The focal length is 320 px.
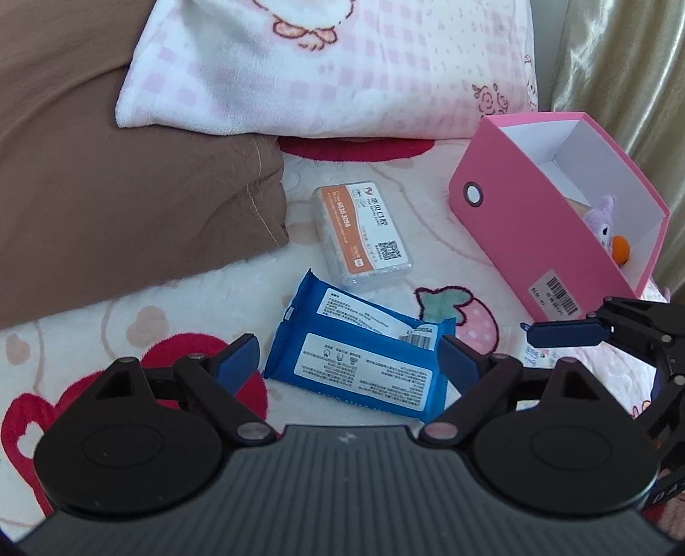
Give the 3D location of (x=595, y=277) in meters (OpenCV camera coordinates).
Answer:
(0.194, 0.011, 0.192)

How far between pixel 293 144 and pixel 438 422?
30.7cm

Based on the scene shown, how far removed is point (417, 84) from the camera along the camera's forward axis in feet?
0.938

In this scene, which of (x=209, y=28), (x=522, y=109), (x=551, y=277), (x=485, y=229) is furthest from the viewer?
(x=522, y=109)

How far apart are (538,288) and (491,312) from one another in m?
0.050

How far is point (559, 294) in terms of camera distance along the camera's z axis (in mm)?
231

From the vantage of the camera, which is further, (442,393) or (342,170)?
(342,170)

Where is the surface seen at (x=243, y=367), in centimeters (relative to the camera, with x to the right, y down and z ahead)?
(-4.0, 4.1, 11.6)

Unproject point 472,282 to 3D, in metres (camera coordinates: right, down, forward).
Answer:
(0.114, 0.017, 0.273)

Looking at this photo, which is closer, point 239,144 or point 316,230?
point 239,144

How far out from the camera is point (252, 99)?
188mm

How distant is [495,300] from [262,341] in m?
0.204

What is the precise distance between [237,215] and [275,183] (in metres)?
0.049

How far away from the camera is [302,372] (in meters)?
0.199

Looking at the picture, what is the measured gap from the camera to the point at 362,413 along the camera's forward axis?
0.201m

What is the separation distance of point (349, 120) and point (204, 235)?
0.491 ft

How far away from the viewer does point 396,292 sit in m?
0.256

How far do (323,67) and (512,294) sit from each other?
257mm

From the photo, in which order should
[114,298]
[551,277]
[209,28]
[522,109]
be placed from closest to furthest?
[209,28]
[114,298]
[551,277]
[522,109]

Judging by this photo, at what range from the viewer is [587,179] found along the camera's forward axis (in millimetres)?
384

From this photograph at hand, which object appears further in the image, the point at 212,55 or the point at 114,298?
the point at 114,298

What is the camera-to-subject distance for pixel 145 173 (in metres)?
0.175

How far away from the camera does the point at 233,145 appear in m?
0.207
